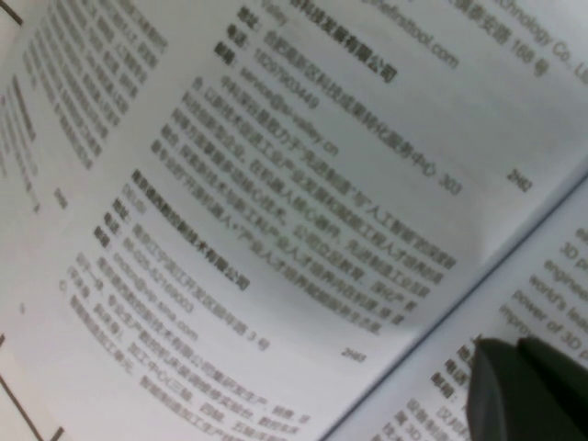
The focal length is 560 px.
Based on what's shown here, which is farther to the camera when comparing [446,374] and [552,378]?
[446,374]

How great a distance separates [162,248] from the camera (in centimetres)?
13.5

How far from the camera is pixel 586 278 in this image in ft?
0.41

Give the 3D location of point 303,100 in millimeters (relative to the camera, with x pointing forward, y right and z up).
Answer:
(124, 3, 29)

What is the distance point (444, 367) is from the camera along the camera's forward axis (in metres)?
0.14

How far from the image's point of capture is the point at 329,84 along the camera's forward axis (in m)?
0.12

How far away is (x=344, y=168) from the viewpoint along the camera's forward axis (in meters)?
0.12

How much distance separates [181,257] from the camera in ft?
0.44

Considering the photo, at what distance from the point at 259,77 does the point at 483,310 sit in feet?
0.25

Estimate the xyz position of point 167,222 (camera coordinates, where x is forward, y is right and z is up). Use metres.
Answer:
(0.134, -0.030, 0.002)

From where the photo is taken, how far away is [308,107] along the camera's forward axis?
12.4 cm

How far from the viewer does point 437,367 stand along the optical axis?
0.452 feet

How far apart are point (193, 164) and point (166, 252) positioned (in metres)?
0.02

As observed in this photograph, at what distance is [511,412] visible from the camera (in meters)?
0.09

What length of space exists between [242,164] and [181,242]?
0.02 metres

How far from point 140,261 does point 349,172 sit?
0.184 feet

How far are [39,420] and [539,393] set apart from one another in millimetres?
199

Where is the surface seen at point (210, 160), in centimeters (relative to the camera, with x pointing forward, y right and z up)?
(13.0, -1.9, 1.7)

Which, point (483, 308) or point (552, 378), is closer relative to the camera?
point (552, 378)

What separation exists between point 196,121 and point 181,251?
0.101 feet
